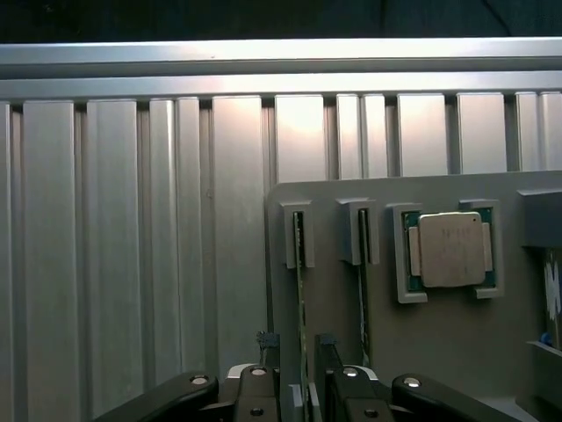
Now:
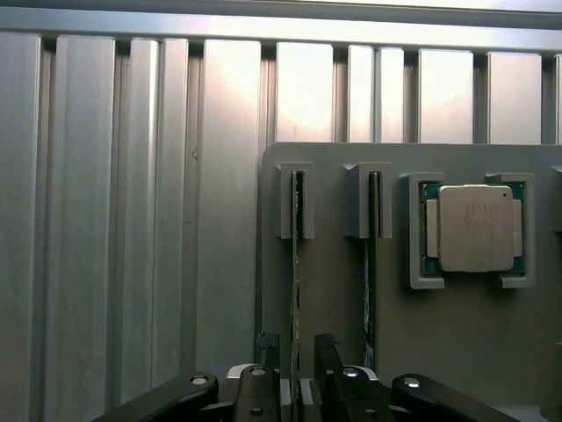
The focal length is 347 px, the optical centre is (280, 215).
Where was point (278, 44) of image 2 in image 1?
[276, 96]
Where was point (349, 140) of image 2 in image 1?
[341, 173]
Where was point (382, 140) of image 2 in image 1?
[369, 172]
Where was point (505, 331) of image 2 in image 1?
[482, 334]
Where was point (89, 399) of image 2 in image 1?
hidden
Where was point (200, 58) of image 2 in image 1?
[209, 111]
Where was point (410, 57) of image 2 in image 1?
[390, 99]
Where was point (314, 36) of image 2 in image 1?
[307, 88]
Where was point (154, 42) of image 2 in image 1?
[170, 101]
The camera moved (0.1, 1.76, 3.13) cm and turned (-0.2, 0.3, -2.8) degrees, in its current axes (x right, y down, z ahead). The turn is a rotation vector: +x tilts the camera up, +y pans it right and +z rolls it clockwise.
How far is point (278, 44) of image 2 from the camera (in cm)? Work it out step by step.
Match in image 1: (276, 96)
Lens distortion: small
Corrected for the turn = (276, 96) rotated by (0.2, -0.3, 2.8) degrees = (280, 95)
Shift in y = 95 - 44 = 51 px
Pixels from centre = 95 - 215 = -120 px
Depth = (focal length * move down - pixels from centre * move ahead) / shift = (347 * 1.76 - (-120) * 3.13) / 51 = (610.72 - (-375.6)) / 51 = 986.32 / 51 = 19.3 cm
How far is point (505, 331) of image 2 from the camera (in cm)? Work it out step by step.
Match in image 1: (482, 334)
Lens distortion: small
Corrected for the turn = (482, 334) rotated by (0.2, -0.3, 2.8) degrees = (473, 342)
Shift in x = 473 - 505 = -32 px
Pixels from centre = 473 - 280 = 193 px
Depth = (focal length * move right - pixels from centre * move ahead) / shift = (347 * 0.1 - 193 * 3.13) / (-32) = (34.7 - 604.09) / (-32) = -569.39 / (-32) = 17.8 cm
